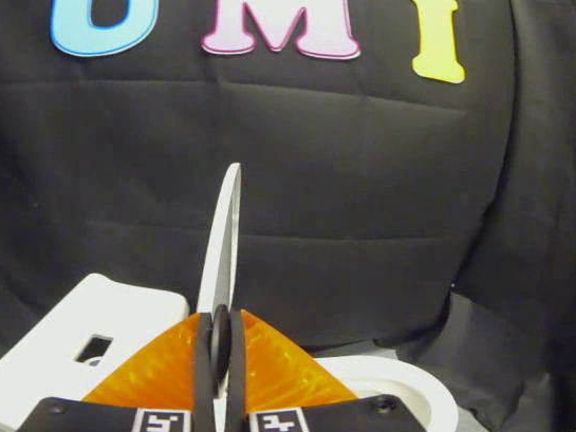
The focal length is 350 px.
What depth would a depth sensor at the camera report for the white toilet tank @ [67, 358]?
12.2 inches

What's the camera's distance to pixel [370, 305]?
38.2 inches

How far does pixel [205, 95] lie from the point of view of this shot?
27.1 inches

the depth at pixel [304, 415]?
2.8 inches

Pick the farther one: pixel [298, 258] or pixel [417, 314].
pixel [417, 314]

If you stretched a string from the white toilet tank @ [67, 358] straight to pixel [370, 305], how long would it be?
32.6 inches

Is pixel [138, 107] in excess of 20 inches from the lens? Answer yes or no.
yes

